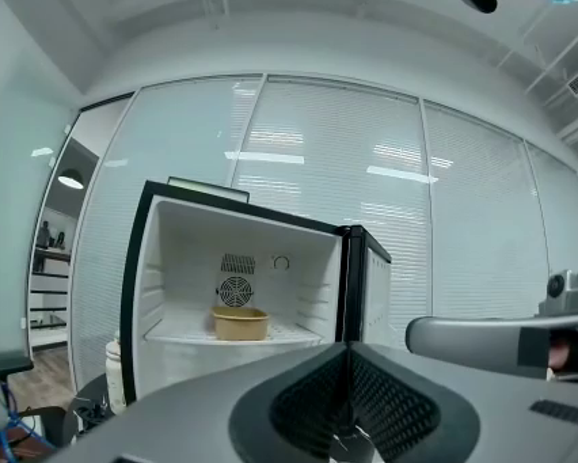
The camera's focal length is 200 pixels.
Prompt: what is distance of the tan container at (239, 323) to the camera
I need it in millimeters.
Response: 380

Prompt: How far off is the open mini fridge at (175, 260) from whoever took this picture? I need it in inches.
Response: 20.1

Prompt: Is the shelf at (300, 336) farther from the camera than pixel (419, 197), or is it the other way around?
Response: pixel (419, 197)

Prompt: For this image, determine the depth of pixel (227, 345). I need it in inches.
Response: 14.3

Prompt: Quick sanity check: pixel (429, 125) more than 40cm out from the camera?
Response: Yes

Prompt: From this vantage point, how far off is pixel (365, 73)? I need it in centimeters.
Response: 121.2

